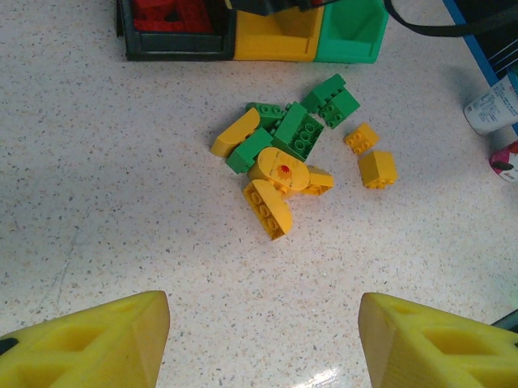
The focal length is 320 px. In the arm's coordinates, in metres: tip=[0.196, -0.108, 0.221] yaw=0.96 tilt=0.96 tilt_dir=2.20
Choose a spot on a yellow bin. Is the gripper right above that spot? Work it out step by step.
Yellow bin: at (297, 32)
Spot straight below the gripper: (164, 322)
Gap right in the picture ~ 0.127 m
Gap up in the picture ~ 0.372 m
Picture right, in the arm's axes = (cos(yaw), sin(yaw)) = (cos(0.96), sin(0.96)) = (0.574, 0.819)
Picture up, in the arm's axes = (-sin(yaw), cos(yaw)) = (-0.819, 0.574)
Move = gap right * picture right + gap up * picture up = 0.127 * (0.574, 0.819) + 0.372 * (-0.819, 0.574) = (-0.232, 0.318) m
New position = tip + move = (0.196, -0.108) + (-0.232, 0.318) = (-0.036, 0.210) m
Distance to move = sqrt((-0.232)**2 + 0.318**2) = 0.394 m
Lined up (within 0.02 m)? 0.394 >= 0.02, so no
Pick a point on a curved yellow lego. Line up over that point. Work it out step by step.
Curved yellow lego: at (236, 133)
Spot straight below the gripper: (164, 322)
Gap right in the picture ~ 0.047 m
Gap up in the picture ~ 0.186 m
Picture right, in the arm's axes = (cos(yaw), sin(yaw)) = (cos(0.96), sin(0.96)) = (0.574, 0.819)
Picture up, in the arm's axes = (-sin(yaw), cos(yaw)) = (-0.819, 0.574)
Move = gap right * picture right + gap up * picture up = 0.047 * (0.574, 0.819) + 0.186 * (-0.819, 0.574) = (-0.125, 0.145) m
New position = tip + move = (0.196, -0.108) + (-0.125, 0.145) = (0.071, 0.037) m
Distance to move = sqrt((-0.125)**2 + 0.145**2) = 0.191 m
Lined up before moving (within 0.02 m)? 0.191 >= 0.02, so no
